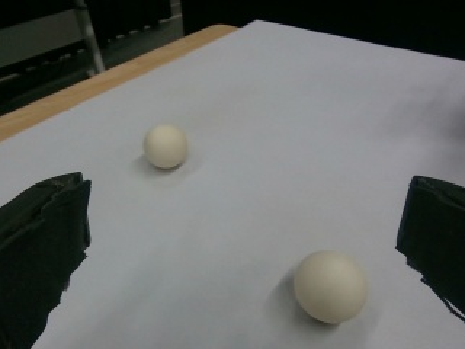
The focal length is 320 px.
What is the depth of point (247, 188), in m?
0.269
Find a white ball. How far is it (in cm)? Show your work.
Position in the image: (330, 284)
Endpoints: (306, 311), (355, 261)
Size in the image = √((355 - 306)² + (311 - 261)²) = 70 px
Real size ≈ 3.9 cm
Distance = focal length · real size / size in the image = 320 · 3.9 / 70 = 17.8 cm
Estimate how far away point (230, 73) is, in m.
0.432
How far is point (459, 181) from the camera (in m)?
0.264
